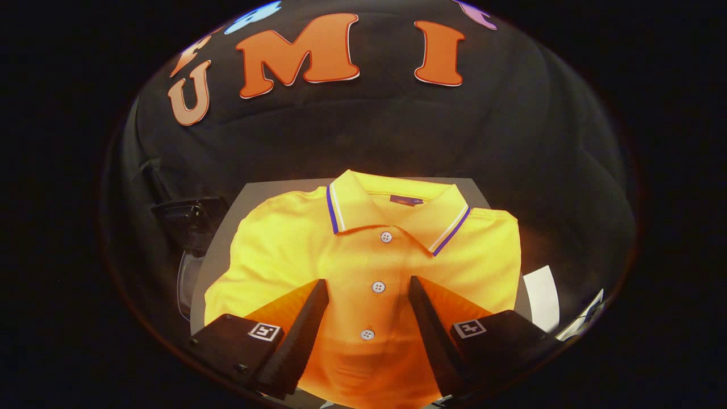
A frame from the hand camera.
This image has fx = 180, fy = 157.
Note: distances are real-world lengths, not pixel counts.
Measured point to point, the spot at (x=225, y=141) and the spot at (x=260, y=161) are 7.0in apart.
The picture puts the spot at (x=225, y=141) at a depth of 17.8in.
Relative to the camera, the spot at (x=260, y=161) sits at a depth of 21.6in.
